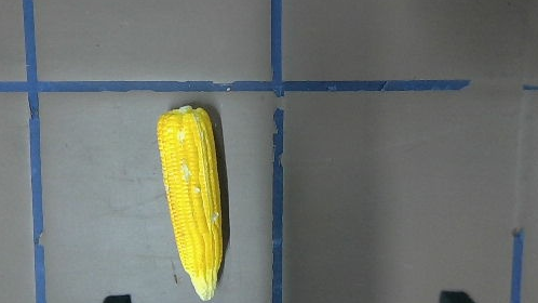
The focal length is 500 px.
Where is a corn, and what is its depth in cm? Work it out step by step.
Location: (186, 133)
Opposite edges: (181, 108), (209, 298)
Span in pixels = √((209 − 181)² + (298 − 108)²) = 192 px
Actual span ≈ 18.5 cm
Distance from the camera = focal length × actual span ÷ span in pixels = 500 × 18.5 ÷ 192 = 48.2 cm
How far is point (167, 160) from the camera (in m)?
0.456
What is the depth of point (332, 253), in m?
0.505
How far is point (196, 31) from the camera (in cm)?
48.4
